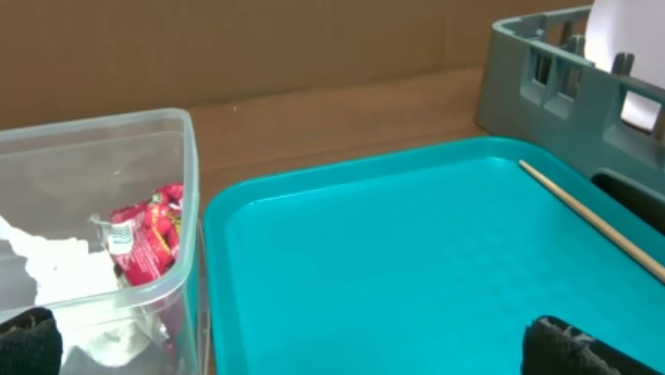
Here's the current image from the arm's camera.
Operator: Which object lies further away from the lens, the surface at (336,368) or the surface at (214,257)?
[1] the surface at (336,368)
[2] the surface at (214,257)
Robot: [2]
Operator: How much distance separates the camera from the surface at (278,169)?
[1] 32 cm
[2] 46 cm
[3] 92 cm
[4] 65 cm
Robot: [2]
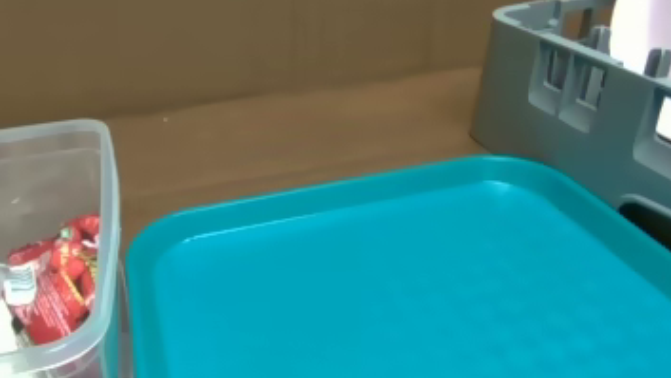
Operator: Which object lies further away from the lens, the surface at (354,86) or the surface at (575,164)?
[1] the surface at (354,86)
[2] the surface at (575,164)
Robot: [1]
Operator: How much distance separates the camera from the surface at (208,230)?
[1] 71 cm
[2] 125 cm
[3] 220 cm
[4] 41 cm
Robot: [4]
